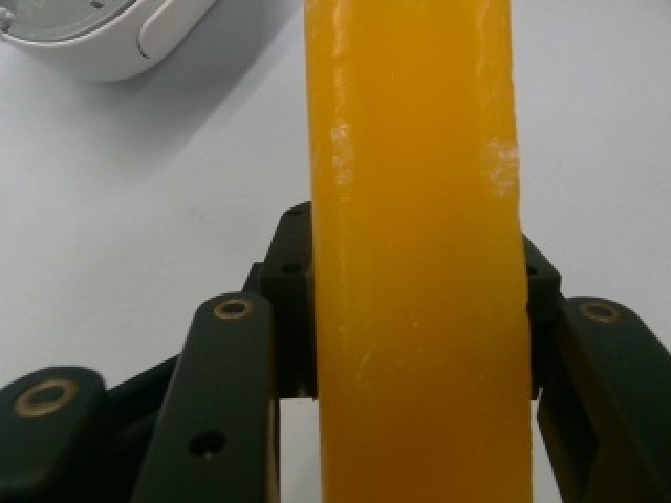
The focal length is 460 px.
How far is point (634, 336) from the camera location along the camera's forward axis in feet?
0.22

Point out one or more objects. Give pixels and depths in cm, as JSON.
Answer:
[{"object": "orange bar", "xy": [416, 210], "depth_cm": 7.3}, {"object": "dish", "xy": [82, 32], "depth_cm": 15.9}]

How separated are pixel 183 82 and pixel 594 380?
210mm

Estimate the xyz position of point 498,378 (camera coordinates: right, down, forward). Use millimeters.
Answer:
(26, 21, 72)

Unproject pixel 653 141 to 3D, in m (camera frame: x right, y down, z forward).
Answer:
(0.150, -0.052, 0.206)

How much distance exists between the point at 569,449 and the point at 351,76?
0.229 feet

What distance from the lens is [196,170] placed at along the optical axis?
0.675ft

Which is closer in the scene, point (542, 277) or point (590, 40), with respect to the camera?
point (542, 277)

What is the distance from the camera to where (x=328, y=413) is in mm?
75

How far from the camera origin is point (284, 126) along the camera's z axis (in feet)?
0.69

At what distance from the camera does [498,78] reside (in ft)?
0.24

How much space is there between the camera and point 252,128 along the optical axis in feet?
0.69

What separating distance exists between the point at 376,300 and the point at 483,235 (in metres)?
0.02

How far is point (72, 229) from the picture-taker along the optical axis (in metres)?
0.20

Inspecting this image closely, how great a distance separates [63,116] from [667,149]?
28.0 cm

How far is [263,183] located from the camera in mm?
204

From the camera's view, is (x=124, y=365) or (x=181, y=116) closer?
(x=124, y=365)

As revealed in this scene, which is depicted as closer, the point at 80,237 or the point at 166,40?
the point at 166,40
